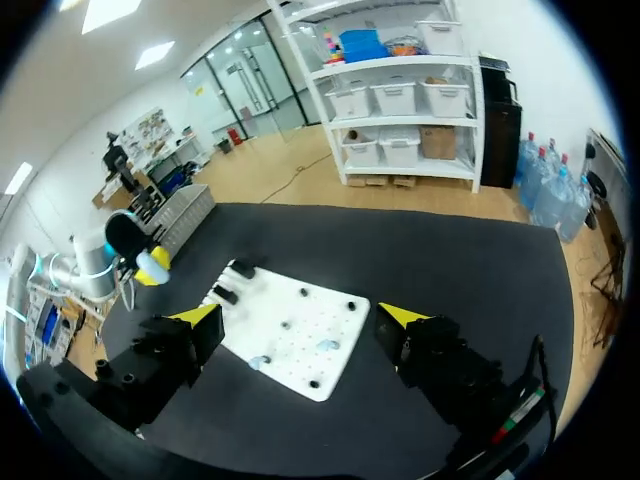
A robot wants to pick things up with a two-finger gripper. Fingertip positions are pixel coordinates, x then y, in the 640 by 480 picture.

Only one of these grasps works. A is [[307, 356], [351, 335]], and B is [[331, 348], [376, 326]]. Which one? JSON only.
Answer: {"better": "A", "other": "finger_hits_object"}

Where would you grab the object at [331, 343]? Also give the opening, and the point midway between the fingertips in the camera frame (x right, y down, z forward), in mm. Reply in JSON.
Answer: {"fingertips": [[324, 336], [336, 356]], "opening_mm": 34, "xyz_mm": [30, 148, 246]}

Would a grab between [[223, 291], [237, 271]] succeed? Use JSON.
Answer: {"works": false, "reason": "finger_hits_object"}

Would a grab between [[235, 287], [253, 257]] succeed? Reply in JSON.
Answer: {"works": true}

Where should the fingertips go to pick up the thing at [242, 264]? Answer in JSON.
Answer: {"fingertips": [[237, 288], [254, 258]]}

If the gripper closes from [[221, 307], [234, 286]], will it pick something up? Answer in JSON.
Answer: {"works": true}

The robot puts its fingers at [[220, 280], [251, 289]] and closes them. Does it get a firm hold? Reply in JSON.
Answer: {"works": false, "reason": "misses"}

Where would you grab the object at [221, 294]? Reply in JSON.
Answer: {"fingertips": [[222, 306], [233, 288]]}

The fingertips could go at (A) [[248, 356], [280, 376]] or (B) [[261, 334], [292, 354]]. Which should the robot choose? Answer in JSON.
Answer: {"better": "A", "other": "misses"}

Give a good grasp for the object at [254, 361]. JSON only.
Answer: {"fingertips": [[246, 363], [282, 365]]}

